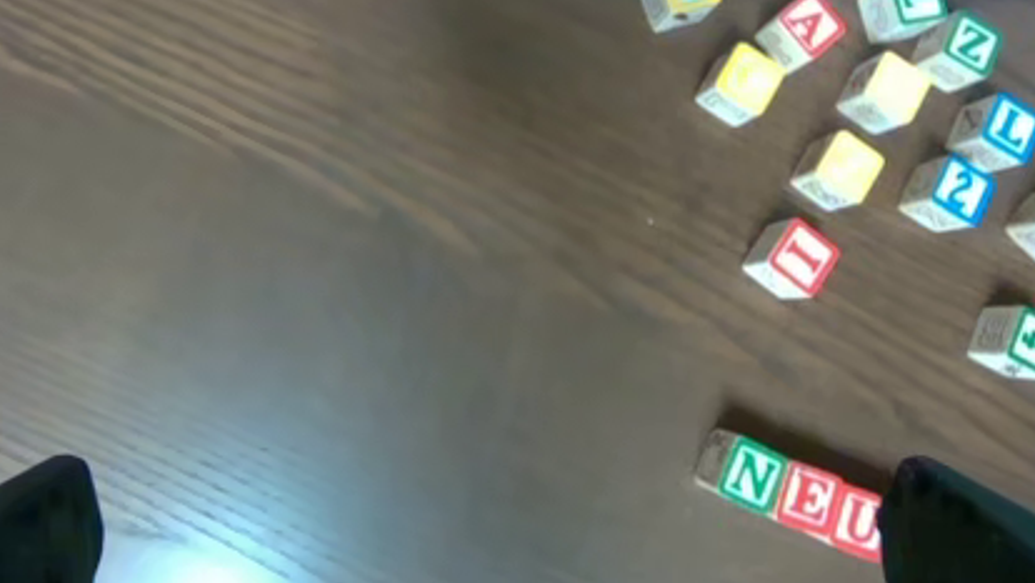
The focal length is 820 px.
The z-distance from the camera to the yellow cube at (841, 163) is 425 mm.
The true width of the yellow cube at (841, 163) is 37 mm.
